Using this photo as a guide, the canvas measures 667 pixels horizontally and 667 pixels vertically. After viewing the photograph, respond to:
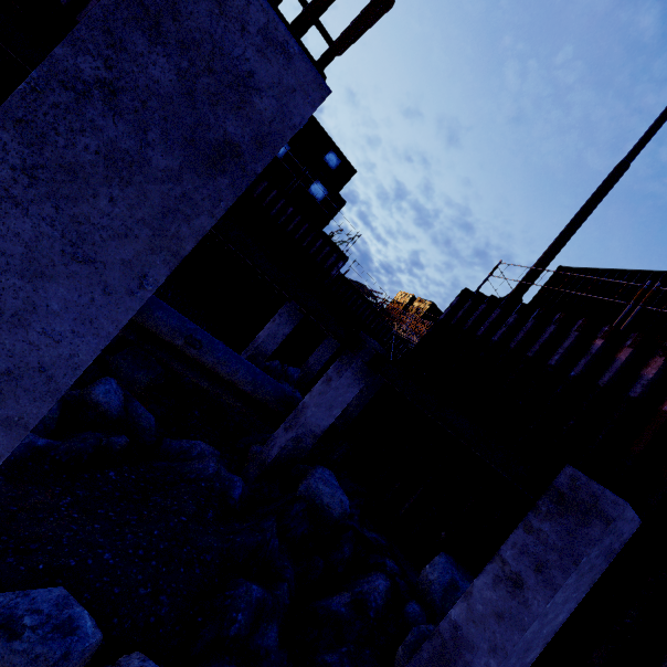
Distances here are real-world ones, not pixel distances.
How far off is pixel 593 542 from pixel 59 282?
184 inches

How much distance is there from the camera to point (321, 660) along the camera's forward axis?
4442mm

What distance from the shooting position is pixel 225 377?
8911 millimetres

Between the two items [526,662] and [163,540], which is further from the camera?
[163,540]

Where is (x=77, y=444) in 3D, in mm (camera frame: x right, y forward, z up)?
(-4171, 5790, -1805)

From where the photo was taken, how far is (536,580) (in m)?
3.59

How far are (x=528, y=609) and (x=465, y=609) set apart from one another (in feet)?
2.13

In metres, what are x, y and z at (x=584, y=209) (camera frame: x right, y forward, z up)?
(7.26, 10.16, 3.60)

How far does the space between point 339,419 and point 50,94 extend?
47.4ft

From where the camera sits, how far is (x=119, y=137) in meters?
1.09

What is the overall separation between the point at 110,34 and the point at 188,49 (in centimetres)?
21

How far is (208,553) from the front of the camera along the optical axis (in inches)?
194

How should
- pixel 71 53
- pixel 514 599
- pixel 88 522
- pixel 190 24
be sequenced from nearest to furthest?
pixel 71 53
pixel 190 24
pixel 514 599
pixel 88 522

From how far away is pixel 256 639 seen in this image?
4246 mm

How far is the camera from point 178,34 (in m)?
1.07

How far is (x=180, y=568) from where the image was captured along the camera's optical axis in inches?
178

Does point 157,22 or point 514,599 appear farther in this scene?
point 514,599

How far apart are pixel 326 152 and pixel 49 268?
21836mm

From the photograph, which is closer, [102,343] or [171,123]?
[171,123]

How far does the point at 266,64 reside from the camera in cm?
118

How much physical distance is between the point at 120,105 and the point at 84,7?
628 inches

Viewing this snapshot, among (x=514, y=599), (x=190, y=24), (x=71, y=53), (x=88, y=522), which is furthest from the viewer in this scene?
(x=88, y=522)

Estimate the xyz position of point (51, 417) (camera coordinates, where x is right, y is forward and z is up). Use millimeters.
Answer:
(-4843, 6083, -1445)
